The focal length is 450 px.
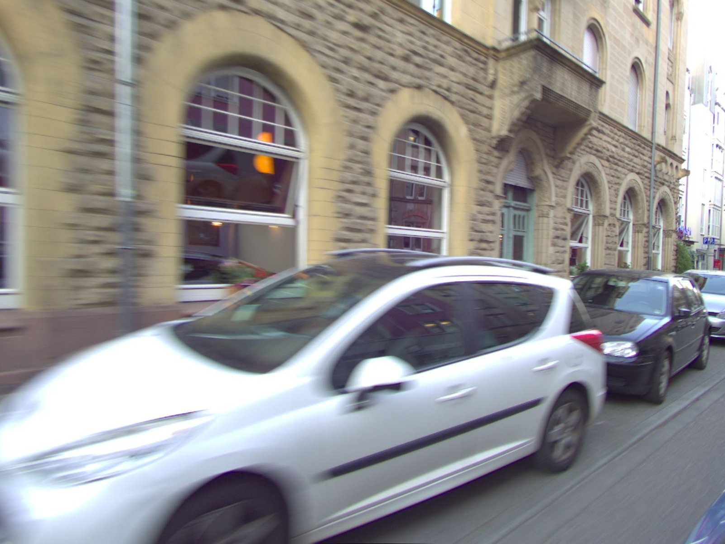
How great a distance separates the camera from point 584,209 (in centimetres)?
1252

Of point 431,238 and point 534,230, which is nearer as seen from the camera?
point 431,238

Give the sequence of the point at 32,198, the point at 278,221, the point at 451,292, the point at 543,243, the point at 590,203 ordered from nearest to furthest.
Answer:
the point at 451,292 → the point at 32,198 → the point at 278,221 → the point at 543,243 → the point at 590,203

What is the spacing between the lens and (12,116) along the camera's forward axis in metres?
4.67

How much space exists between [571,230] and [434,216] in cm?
462

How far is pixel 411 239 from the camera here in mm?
9399

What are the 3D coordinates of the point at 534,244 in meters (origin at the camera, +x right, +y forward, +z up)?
(4.22, 10.85, 0.65)

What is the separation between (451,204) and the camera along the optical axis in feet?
28.2

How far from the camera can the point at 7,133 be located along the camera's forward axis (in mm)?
4811

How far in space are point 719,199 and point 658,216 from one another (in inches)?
1209

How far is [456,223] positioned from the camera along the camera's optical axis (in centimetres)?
854

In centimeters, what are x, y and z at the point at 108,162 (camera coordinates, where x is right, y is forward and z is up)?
(-262, 472, 109)

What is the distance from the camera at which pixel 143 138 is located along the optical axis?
4.92 metres

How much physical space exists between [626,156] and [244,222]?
491 inches

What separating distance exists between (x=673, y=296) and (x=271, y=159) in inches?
229

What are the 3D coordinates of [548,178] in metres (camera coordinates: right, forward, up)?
(4.41, 10.49, 2.13)

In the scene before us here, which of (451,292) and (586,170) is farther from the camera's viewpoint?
(586,170)

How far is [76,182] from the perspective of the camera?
456 cm

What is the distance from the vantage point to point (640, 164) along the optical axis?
1432 centimetres

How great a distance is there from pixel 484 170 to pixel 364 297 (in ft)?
23.1

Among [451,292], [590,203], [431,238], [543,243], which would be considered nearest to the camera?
[451,292]

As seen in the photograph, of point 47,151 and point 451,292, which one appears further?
point 47,151

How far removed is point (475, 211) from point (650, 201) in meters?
10.1
